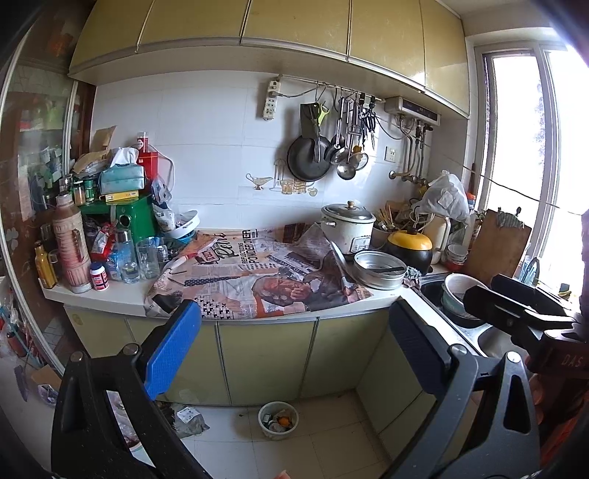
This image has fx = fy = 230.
does the point at [162, 268] sit further than 1.1 metres away from the lens
Write 1 for yes and 0 for no.

0

What's the camera's distance to the crumpled newspaper sheet at [264, 276], in metres? Answer "N/A" if you can't see it.

0.797 metres.

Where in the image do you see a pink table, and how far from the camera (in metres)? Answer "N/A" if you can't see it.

N/A

Point to a rice cooker, then give the depth in metres. Answer "N/A" if you can't see it.

[348, 227], 0.904 metres

